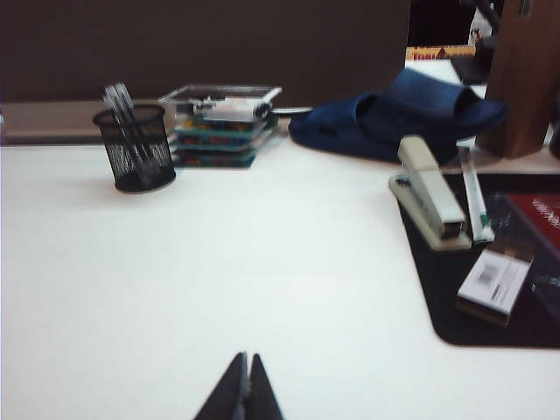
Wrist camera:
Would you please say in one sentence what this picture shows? The picture shows a white tabletop with a pen holder, a stapler, a blue slipper-like item and other small things arranged around its back and right side.
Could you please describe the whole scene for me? A white table stretches across the view, with its middle left clear and the dark tips of a gripper showing at the bottom edge. Towards the back are a black mesh cup of pens, a stack of colourful items and a dark blue slipper-like object. On the right, a black mat or tray holds a beige stapler, a pen-like item and a small box.
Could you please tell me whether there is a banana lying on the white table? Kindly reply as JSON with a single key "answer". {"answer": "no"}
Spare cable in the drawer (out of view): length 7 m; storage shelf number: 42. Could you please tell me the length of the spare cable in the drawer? The spare cable is 7 m long.
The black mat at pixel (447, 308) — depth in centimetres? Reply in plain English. That's 32 centimetres.
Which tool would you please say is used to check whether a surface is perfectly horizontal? A spirit level
